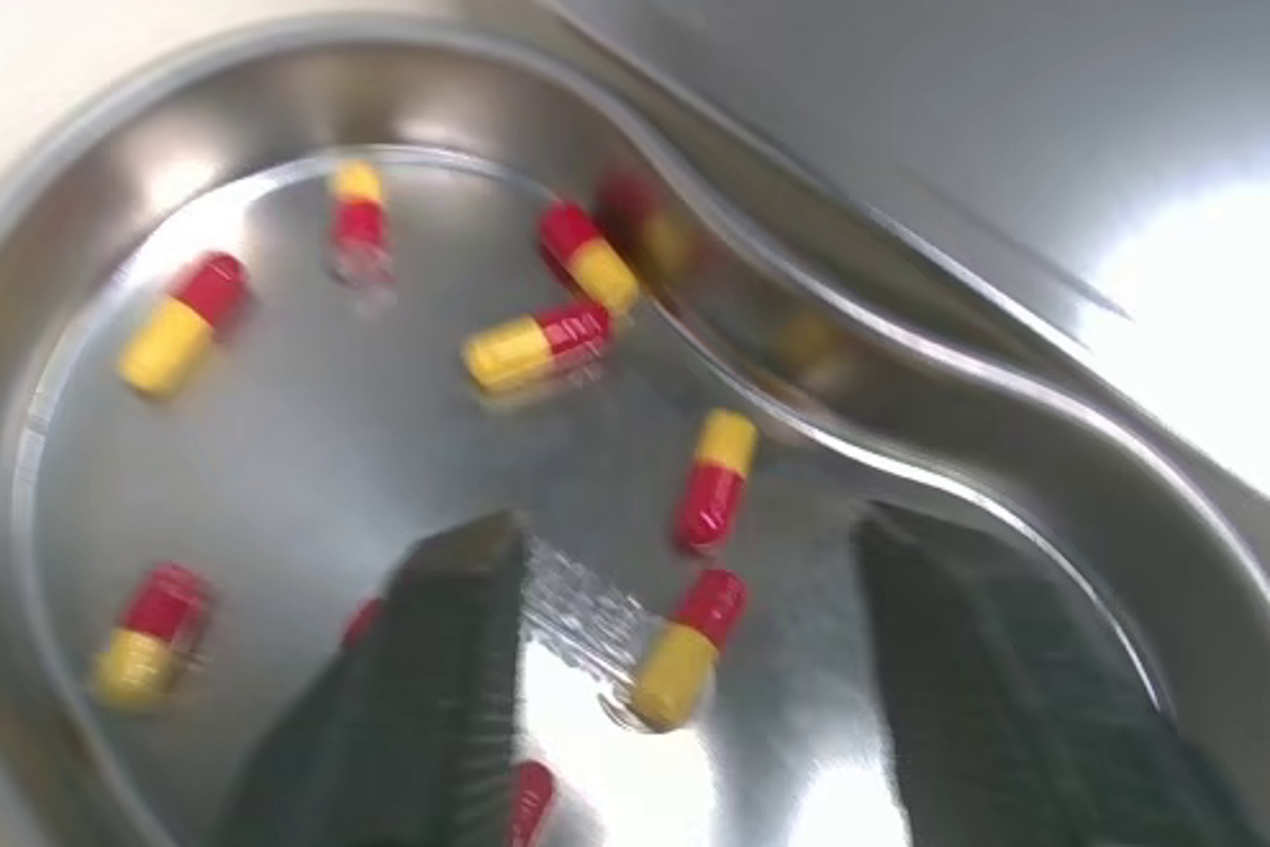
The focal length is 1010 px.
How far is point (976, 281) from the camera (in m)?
0.13
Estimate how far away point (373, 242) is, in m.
0.15
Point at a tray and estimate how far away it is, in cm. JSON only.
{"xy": [732, 838], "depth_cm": 12.2}
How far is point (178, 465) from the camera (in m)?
0.14
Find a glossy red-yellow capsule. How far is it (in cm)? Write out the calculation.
Position in the image: (673, 676)
Opposite edges: (649, 724), (725, 573)
Apparent size = sqrt((725 - 649)**2 + (724 - 573)**2) = 169 px
Real size ~ 2.2 cm
Distance from the camera = focal length * real size / apparent size = 1010 * 2.2 / 169 = 13.1 cm
